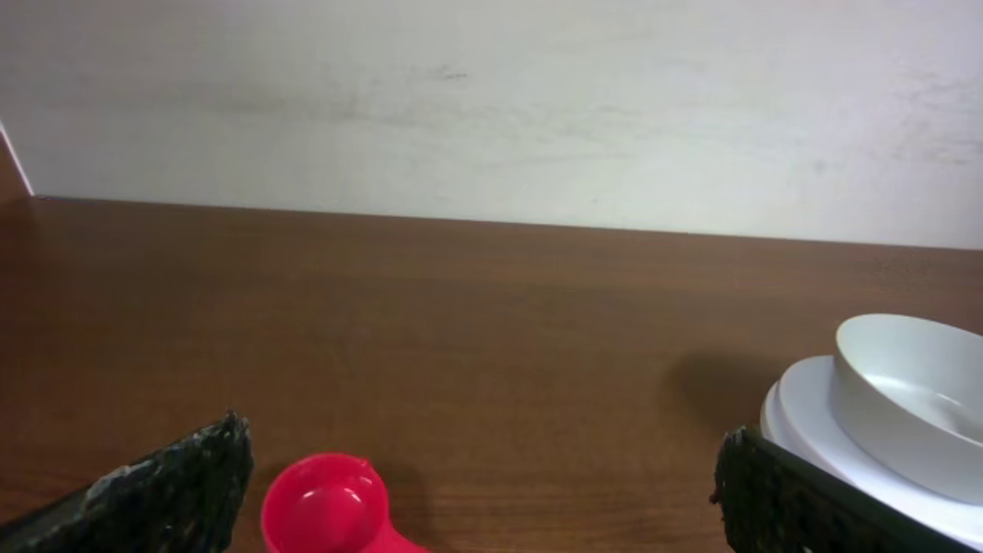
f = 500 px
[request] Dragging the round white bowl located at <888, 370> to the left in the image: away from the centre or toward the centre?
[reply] toward the centre
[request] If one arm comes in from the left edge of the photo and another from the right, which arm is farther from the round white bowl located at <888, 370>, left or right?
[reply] left
